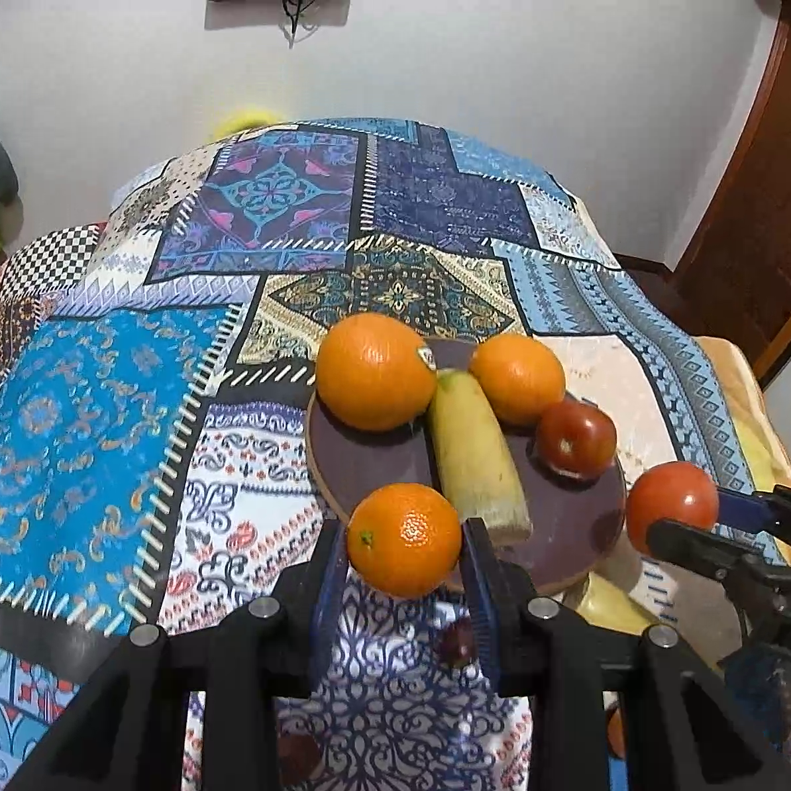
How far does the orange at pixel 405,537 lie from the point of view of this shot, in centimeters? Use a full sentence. The orange at pixel 405,537 lies at roughly 10.5 centimeters from the camera.
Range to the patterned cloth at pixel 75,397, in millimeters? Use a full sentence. From where the picture was taken, the patterned cloth at pixel 75,397 is about 213 millimeters away.
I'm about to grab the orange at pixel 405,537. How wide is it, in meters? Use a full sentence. The true width of the orange at pixel 405,537 is 0.033 meters.
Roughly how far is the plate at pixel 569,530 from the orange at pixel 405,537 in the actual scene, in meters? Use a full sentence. The plate at pixel 569,530 and the orange at pixel 405,537 are 0.139 meters apart.
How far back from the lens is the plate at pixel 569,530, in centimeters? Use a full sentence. The plate at pixel 569,530 appears at a camera distance of 20.7 centimeters.
